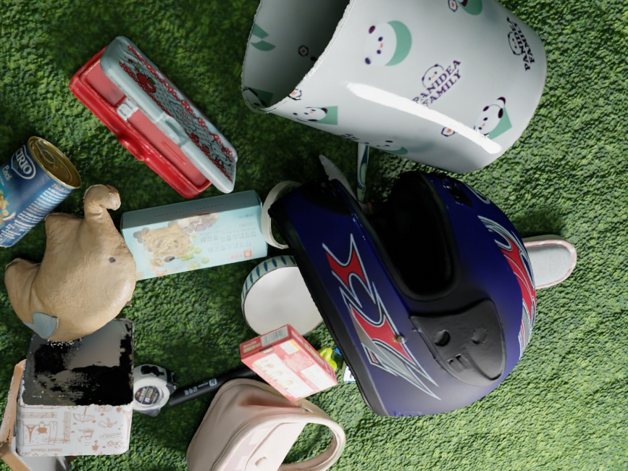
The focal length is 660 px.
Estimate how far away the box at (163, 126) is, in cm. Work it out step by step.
Opposite edges: (92, 57), (229, 193)
Actual span ≈ 21.4 cm
Span in the image = √((229 - 92)² + (193 - 57)²) = 193 px
Depth = focal length · actual span / span in the image = 660 · 21.4 / 193 = 73.2 cm
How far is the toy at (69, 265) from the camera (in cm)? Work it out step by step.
Opposite edges: (15, 313), (123, 239)
Actual span ≈ 15.5 cm
Span in the image = √((123 - 15)² + (313 - 239)²) = 131 px
Depth = focal length · actual span / span in the image = 660 · 15.5 / 131 = 78.1 cm
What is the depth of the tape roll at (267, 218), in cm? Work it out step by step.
Opposite edges: (284, 180), (271, 246)
Actual span ≈ 8.4 cm
Span in the image = √((284 - 271)² + (246 - 180)²) = 67 px
Depth = focal length · actual span / span in the image = 660 · 8.4 / 67 = 82.7 cm
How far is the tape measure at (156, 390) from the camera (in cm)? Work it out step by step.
Opposite edges: (153, 364), (153, 416)
Actual span ≈ 7.3 cm
Span in the image = 416 - 364 = 52 px
Depth = focal length · actual span / span in the image = 660 · 7.3 / 52 = 92.7 cm
